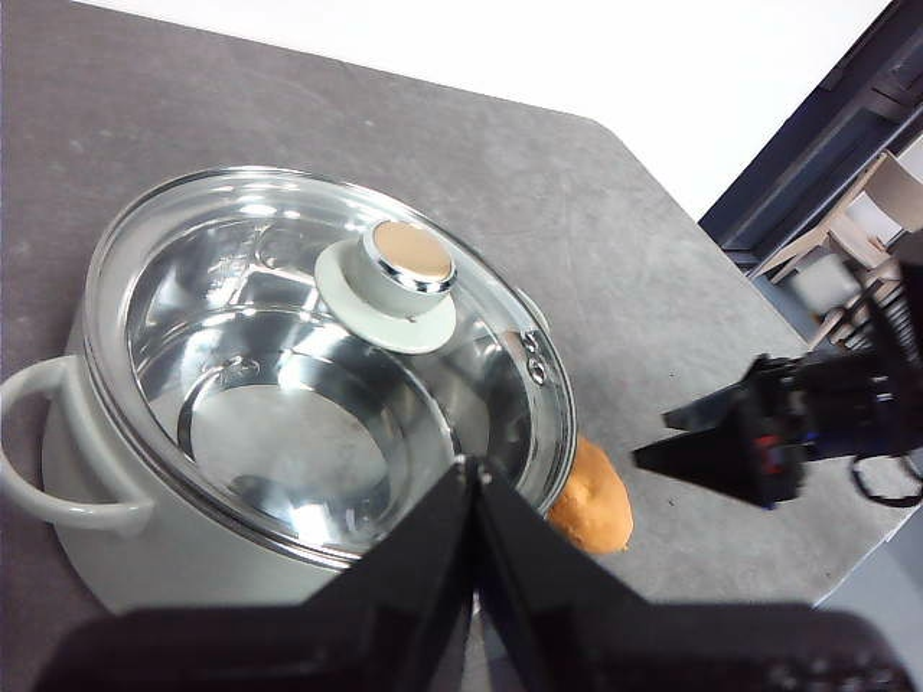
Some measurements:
(1) In the camera image, if the gripper moves a little to the right, is it moving away from or toward the pot handle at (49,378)?
A) away from
B) toward
Solution: A) away from
(2) If sunlight bounced off a mirror at the orange-brown potato and landed on the lid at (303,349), which way in the frame would the reflected light travel, right or left?
A) right
B) left
Solution: B) left
(3) If depth is the z coordinate along the optical axis, pointing away from the lens, is the depth of the orange-brown potato lower than that of the pot handle?
A) no
B) yes
Solution: A) no
(4) If you tore the picture into two strips with a vertical tear separating the lid from the pot handle, which strip would the pot handle be on, the right or left strip?
A) left
B) right
Solution: A) left
